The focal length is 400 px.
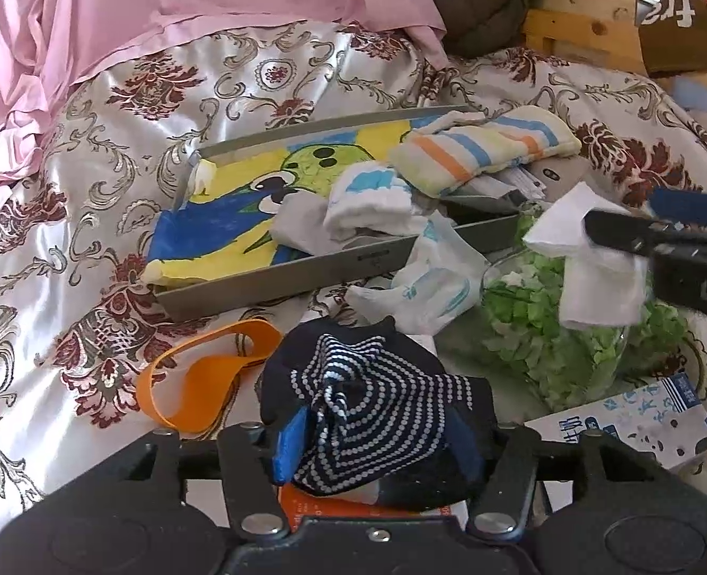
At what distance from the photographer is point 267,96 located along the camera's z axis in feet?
1.59

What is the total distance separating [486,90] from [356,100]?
0.670ft

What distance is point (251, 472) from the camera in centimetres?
7.4

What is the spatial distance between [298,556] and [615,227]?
158 millimetres

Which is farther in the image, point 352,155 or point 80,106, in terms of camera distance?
point 80,106

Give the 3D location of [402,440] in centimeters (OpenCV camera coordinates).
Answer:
(1.7, 5.3, 13.0)

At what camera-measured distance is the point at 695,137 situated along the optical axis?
0.26 metres

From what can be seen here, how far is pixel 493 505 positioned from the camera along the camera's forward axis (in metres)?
0.06

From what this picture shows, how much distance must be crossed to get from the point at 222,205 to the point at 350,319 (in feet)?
0.71

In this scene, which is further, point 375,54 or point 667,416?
point 375,54

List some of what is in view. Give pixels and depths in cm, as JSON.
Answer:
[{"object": "floral bedspread", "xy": [110, 160], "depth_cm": 41.2}, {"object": "parrot-print cloth", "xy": [248, 203], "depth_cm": 38.4}, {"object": "dark sock", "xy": [375, 415], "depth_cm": 13.8}, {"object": "striped towel", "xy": [486, 150], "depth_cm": 27.1}]

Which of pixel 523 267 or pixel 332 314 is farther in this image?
pixel 332 314

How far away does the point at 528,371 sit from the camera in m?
0.21

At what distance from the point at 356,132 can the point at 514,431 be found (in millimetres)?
422

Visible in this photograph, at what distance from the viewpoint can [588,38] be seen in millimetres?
452

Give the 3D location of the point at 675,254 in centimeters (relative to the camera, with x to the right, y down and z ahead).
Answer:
(10.1, -1.2, 9.4)

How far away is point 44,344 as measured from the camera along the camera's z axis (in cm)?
24.1

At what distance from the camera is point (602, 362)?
0.17 metres
